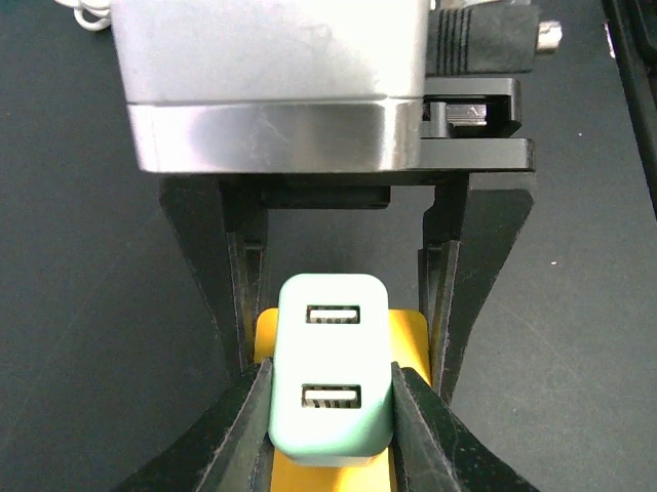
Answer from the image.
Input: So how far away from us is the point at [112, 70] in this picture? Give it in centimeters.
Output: The point at [112, 70] sits about 32.9 cm away.
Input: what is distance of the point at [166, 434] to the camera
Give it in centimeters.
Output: I'd say 20.2 cm.
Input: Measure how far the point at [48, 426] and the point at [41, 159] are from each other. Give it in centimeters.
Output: ~18.8 cm
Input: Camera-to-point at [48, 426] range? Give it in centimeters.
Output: I'd say 20.6 cm.
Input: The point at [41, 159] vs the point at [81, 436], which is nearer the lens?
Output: The point at [81, 436], by the look of it.
